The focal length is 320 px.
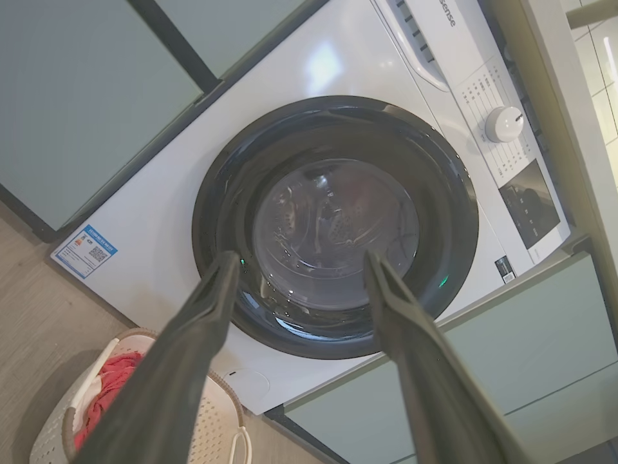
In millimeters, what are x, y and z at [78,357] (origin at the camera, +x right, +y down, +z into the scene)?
(-416, 226, 568)

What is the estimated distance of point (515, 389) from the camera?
805 millimetres

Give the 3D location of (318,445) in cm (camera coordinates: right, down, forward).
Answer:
(2.8, 61.2, 91.7)

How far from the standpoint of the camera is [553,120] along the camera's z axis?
19.06 inches

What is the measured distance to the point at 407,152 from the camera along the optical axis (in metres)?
0.484

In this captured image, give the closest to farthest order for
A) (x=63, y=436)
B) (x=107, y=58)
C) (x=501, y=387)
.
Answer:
(x=63, y=436) < (x=107, y=58) < (x=501, y=387)

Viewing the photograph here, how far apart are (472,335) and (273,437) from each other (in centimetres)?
59.7

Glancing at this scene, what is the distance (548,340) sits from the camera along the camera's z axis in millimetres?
714

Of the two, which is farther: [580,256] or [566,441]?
[566,441]

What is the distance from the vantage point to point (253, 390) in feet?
2.563

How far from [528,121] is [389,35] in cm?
26.4

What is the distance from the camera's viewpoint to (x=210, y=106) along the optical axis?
475mm

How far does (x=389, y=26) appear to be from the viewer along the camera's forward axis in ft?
1.392

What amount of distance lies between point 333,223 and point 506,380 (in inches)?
24.41

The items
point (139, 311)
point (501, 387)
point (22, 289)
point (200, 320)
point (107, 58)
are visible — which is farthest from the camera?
point (501, 387)

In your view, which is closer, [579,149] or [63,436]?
[63,436]

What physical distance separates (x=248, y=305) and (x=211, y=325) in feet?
1.759

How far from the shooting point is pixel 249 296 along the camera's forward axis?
23.45 inches

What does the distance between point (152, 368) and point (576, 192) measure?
0.711m

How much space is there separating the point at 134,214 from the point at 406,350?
0.591 metres

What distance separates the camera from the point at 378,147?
0.491 meters

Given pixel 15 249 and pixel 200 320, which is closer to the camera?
pixel 200 320

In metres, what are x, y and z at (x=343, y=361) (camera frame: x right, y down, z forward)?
(0.078, 0.295, 0.733)
